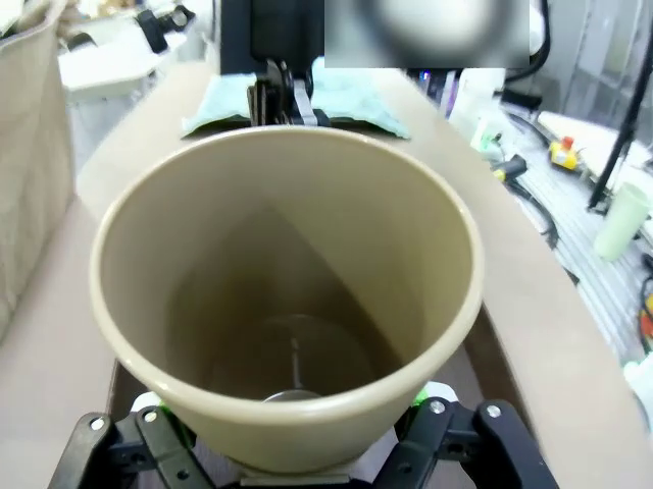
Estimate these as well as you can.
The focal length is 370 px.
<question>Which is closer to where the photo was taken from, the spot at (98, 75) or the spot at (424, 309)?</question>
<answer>spot at (424, 309)</answer>
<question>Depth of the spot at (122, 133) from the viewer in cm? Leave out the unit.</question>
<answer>53.1</answer>
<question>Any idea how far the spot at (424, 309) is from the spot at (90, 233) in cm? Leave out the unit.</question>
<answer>37.7</answer>
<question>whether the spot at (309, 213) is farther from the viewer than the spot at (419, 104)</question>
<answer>No</answer>
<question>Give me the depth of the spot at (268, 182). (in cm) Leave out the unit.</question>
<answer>12.6</answer>
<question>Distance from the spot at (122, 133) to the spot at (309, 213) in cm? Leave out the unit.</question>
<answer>54.1</answer>
